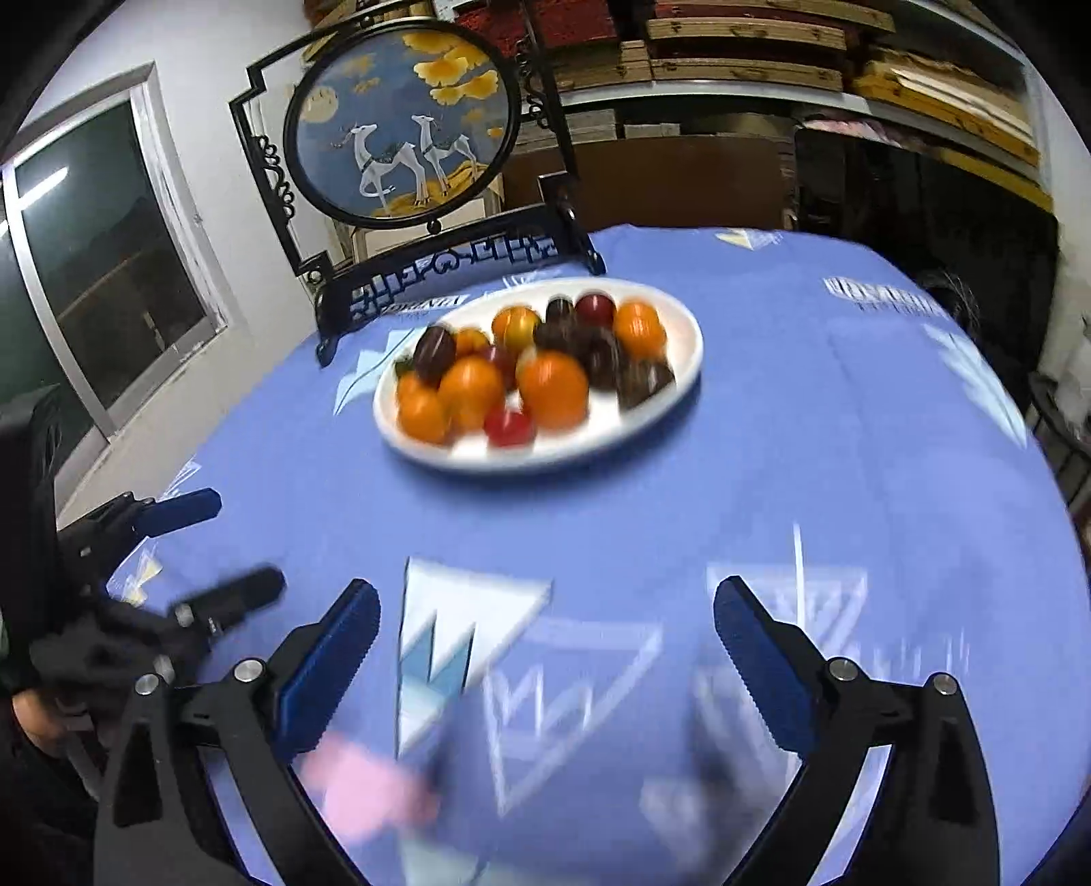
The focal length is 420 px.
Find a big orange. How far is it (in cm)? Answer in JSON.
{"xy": [551, 379], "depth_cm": 25.7}
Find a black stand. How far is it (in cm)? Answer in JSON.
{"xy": [354, 294], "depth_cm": 51.1}
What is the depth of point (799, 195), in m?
0.793
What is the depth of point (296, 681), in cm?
6.5
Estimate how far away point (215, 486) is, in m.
0.342
